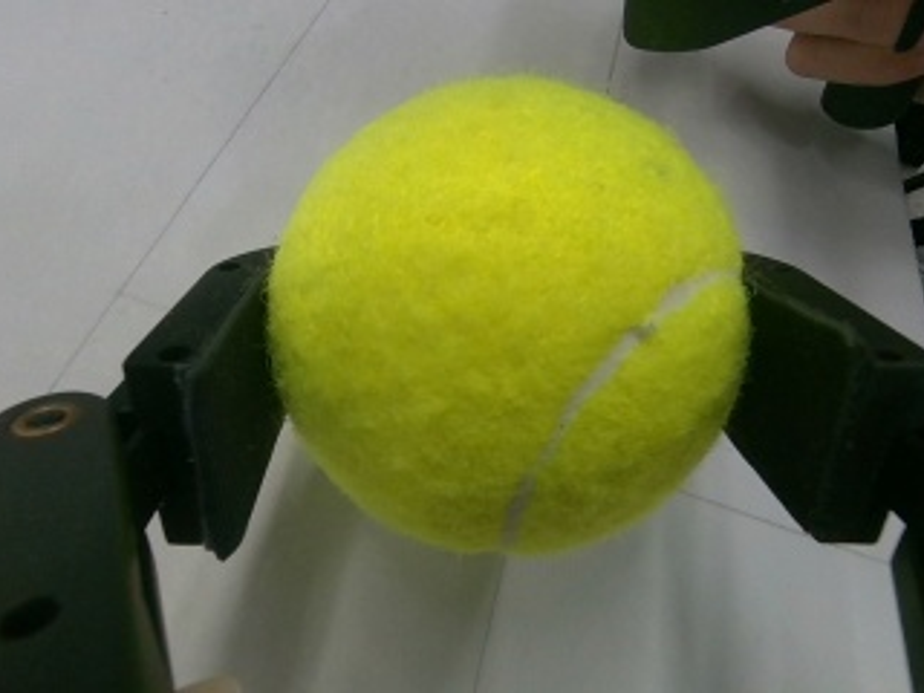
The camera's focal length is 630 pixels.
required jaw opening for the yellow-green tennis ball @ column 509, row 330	5.3cm
